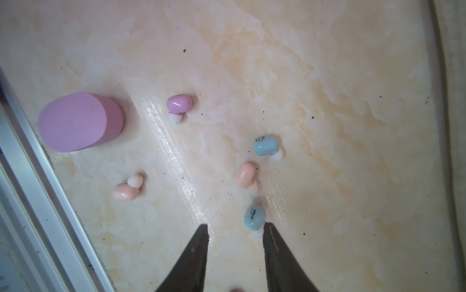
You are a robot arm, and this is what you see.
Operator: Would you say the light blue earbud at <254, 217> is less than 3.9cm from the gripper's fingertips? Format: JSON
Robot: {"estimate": false}
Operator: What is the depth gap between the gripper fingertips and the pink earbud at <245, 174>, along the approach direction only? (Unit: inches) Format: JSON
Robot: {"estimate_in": 2.3}
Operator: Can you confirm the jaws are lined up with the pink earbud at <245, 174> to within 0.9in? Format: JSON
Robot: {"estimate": true}
